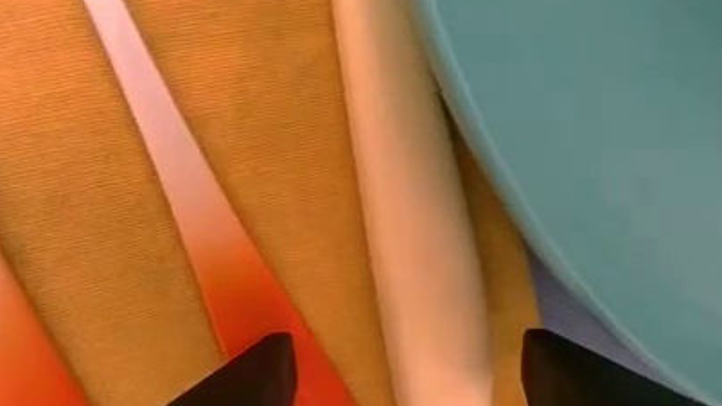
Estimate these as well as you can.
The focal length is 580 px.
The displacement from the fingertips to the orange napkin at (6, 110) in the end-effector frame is 65 millimeters left, 45 millimeters up and 2 millimeters back.
